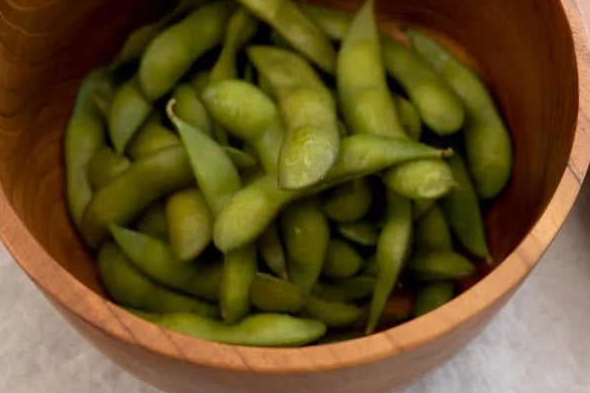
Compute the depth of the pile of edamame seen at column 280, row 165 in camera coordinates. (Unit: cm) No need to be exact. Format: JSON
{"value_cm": 32}

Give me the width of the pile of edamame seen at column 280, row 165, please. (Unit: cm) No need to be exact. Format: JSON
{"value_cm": 12}

